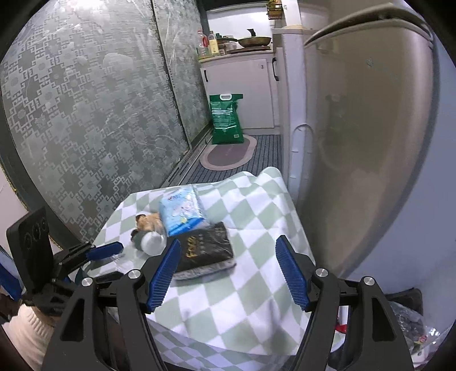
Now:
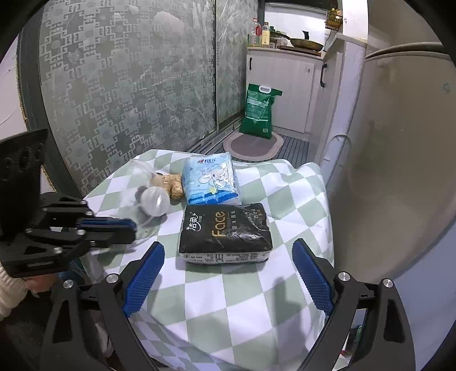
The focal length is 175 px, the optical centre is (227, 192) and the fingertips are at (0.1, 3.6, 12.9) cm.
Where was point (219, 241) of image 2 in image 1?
[193, 260]
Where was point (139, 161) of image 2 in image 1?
[124, 207]
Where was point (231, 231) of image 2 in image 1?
[200, 250]
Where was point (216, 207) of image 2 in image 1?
[188, 234]
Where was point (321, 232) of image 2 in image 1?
[278, 232]
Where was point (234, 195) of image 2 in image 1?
[201, 219]
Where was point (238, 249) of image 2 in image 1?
[209, 262]
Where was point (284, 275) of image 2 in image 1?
[250, 274]
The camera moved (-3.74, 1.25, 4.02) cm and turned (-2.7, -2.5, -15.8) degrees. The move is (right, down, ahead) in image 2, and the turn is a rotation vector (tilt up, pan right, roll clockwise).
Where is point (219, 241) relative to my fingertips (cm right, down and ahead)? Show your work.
Match in image 1: (193, 260)
Lens distortion: too large to triangulate
Depth ~ 12.7 cm
Right of the camera = (x - centre x) * depth / focal length = (219 - 227) * 12.7 / 175 = -0.6 cm
Down from the camera = (y - centre y) * depth / focal length = (241 - 192) * 12.7 / 175 = 3.6 cm
Offset = (right, down, depth) - fingertips = (-0.6, 3.6, 12.7) - (0.1, 3.6, 12.9) = (-0.7, 0.0, -0.2) cm
Between the fingers? yes
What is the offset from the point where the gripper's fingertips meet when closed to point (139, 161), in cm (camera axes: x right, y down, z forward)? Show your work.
Match in image 1: (124, 207)
Lens distortion: too large to triangulate
Depth ~ 24.8 cm
Right of the camera ~ -14.0 cm
Down from the camera ~ -4.9 cm
Offset = (right, down, depth) - fingertips = (-14.0, -4.9, 24.8) - (0.1, 3.6, 12.9) = (-14.1, -8.5, 11.9) cm
Between the fingers? no
